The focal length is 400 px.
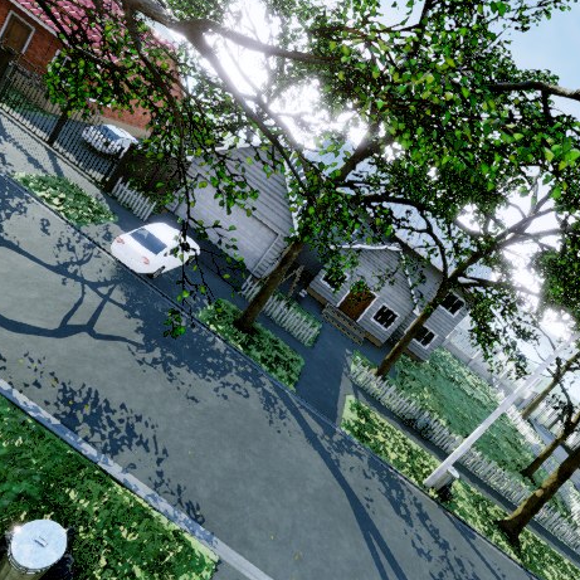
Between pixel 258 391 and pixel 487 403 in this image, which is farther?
pixel 487 403

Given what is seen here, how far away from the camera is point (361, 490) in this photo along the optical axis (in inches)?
502

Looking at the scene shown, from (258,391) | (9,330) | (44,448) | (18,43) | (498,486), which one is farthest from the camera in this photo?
(18,43)

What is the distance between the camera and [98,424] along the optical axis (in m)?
9.21

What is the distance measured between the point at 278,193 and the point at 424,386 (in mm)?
14926

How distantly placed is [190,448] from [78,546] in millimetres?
3332

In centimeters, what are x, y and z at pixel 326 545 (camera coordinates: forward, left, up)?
(1010, -96, -630)

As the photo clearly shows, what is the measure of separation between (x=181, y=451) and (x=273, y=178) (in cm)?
1345

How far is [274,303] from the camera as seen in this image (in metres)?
19.0

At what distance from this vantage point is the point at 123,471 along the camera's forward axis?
8.67m

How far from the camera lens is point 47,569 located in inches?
228

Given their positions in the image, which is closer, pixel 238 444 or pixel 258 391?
pixel 238 444

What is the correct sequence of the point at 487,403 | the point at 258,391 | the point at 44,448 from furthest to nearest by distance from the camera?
1. the point at 487,403
2. the point at 258,391
3. the point at 44,448

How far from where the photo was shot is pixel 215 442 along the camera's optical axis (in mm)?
10771

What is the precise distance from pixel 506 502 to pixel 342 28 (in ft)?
69.5

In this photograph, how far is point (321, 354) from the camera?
19289mm

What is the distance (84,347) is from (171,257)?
579 cm

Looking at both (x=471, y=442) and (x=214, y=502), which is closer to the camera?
(x=214, y=502)

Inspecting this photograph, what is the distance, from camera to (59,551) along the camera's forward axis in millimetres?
5886

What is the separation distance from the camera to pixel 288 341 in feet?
59.9

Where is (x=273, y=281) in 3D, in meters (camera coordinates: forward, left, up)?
(15.77, 0.55, 0.36)

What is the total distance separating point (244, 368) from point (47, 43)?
23.1 metres

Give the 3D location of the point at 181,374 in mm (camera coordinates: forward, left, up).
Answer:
(12188, 3068, -2438)
